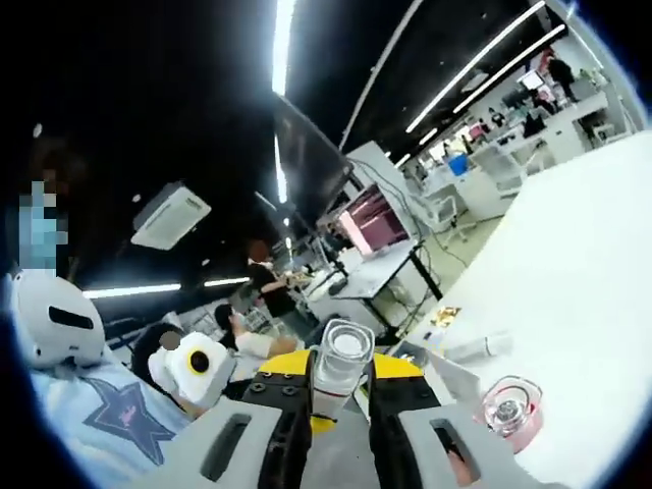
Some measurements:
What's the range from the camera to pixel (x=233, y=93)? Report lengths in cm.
Maybe 148.4 cm.

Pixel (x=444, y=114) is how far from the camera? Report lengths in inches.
I'd estimate 169.3 in.

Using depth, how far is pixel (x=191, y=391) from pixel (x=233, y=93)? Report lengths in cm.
About 237.2 cm apart.

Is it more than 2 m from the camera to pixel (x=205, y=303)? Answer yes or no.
Yes.

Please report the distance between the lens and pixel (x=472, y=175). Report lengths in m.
Estimated at 2.218 m.

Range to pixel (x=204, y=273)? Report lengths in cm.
The camera is 416.9 cm from pixel (x=204, y=273).

